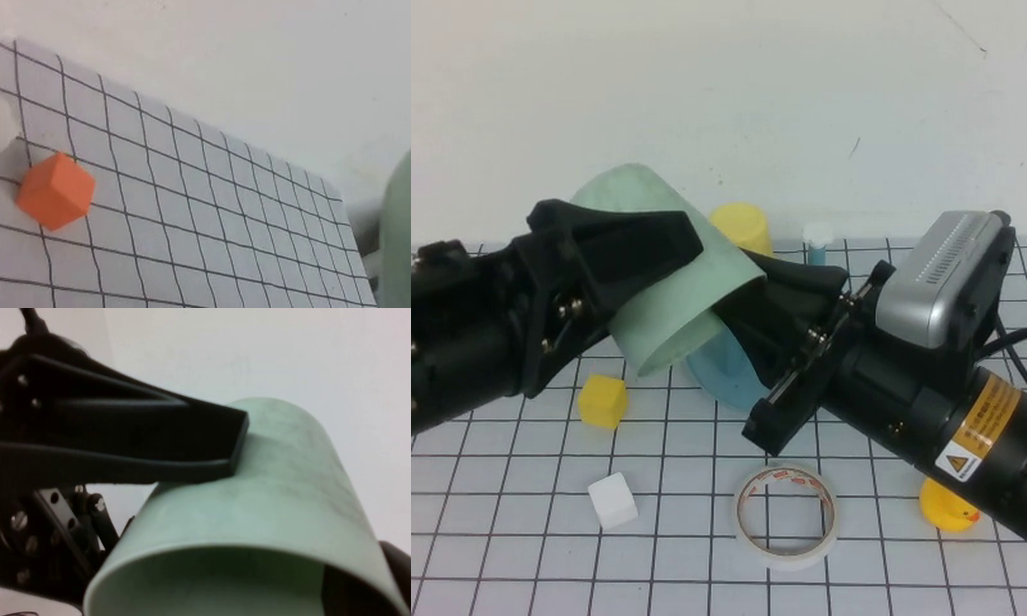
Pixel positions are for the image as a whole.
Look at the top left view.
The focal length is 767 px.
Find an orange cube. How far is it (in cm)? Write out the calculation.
Pixel: (55, 188)
Edge pixels: (29, 170), (85, 215)
Span in the image = √((85 - 29)² + (215 - 170)²) = 72 px
True span ≈ 3.9 cm
Distance = focal length × true span / span in the image = 767 × 3.9 / 72 = 41.5 cm
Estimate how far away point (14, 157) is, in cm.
44.6
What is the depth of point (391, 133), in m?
0.702
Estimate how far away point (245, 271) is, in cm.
60.9
